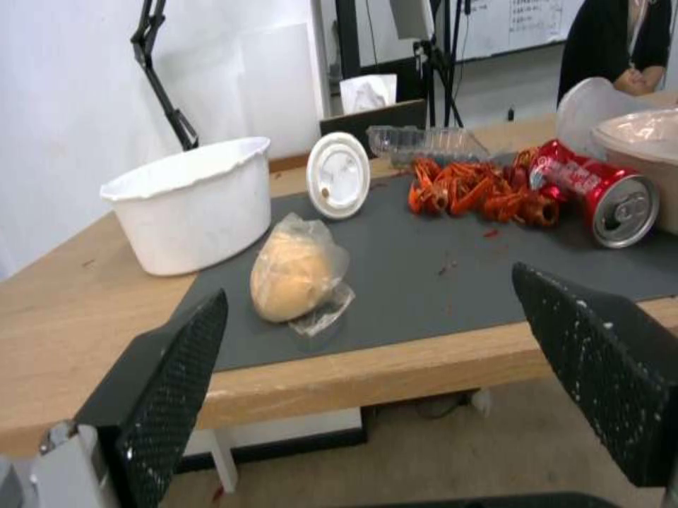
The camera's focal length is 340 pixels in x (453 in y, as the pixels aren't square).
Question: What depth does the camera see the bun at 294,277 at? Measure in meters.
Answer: It's about 0.30 m away.

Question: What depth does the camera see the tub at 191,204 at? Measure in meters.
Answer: It's about 0.40 m away.

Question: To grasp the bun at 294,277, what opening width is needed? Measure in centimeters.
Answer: Approximately 7 cm.

